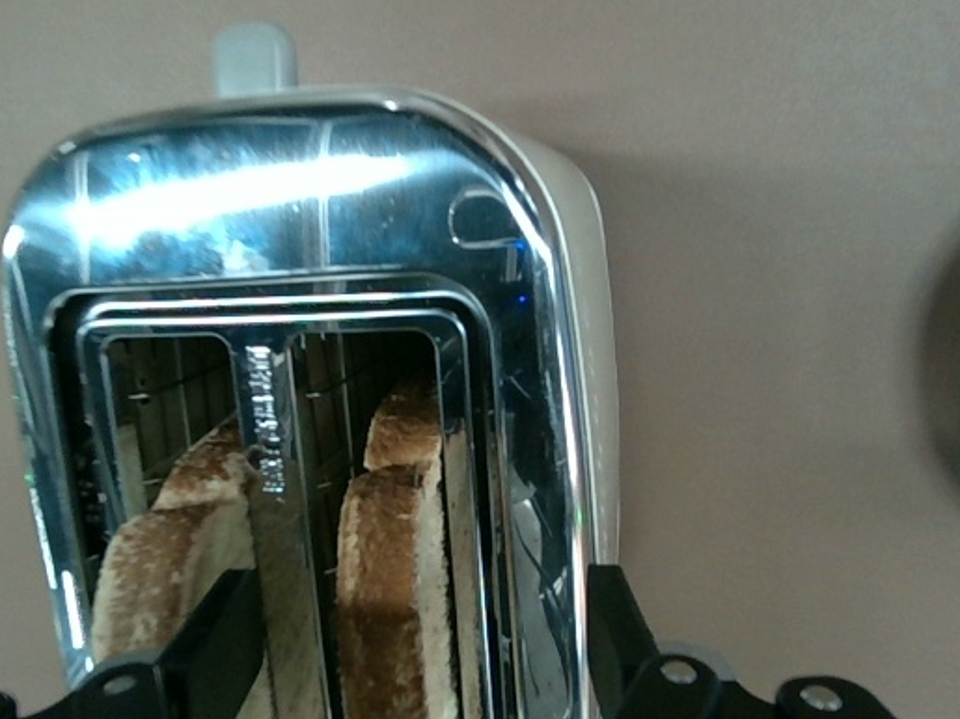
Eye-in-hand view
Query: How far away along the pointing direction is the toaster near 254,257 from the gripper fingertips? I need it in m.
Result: 0.011 m forward.
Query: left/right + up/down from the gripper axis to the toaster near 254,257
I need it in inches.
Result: The gripper should go 1.6 in to the left and 3.0 in up.
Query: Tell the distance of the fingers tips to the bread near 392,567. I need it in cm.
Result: Something like 2.5 cm.
